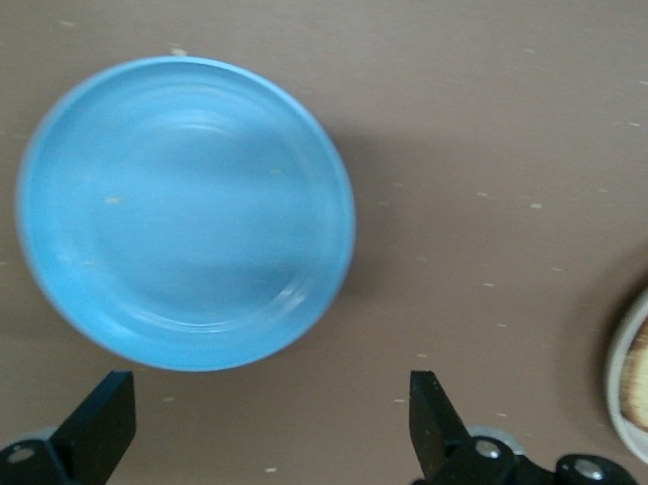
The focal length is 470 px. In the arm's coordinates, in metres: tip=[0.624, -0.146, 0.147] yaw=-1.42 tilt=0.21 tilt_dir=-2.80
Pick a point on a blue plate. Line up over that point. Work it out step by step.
Blue plate: at (185, 212)
Going straight down, the gripper lands at: (278, 235)
Offset right in the image ≈ -0.059 m
Offset up in the image ≈ 0.016 m
Image right, in the arm's axes = (cos(yaw), sin(yaw)) = (cos(-1.42), sin(-1.42)) = (0.150, -0.989)
Image up, in the arm's axes = (-sin(yaw), cos(yaw)) = (0.989, 0.150)
Move = offset right × image right + offset up × image up = -0.059 × (0.150, -0.989) + 0.016 × (0.989, 0.150) = (0.007, 0.061) m
Target = tip + move = (0.624, -0.146) + (0.007, 0.061) = (0.631, -0.085) m
Length of the move = √(0.007² + 0.061²) = 0.061 m
Lined up to begin with (within 0.02 m)? 0.061 ≥ 0.02, so no
